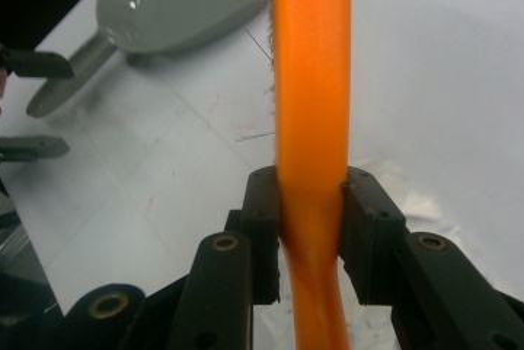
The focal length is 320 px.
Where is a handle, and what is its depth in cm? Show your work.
Position in the image: (93, 54)
Edge pixels: (31, 116), (108, 39)
Span in pixels = √((108 − 31)² + (116 − 39)²) = 109 px
True span ≈ 10.0 cm
Distance from the camera = focal length × true span / span in pixels = 320 × 10.0 / 109 = 29.4 cm
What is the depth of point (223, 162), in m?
0.25
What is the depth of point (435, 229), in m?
0.19
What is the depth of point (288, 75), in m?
0.09
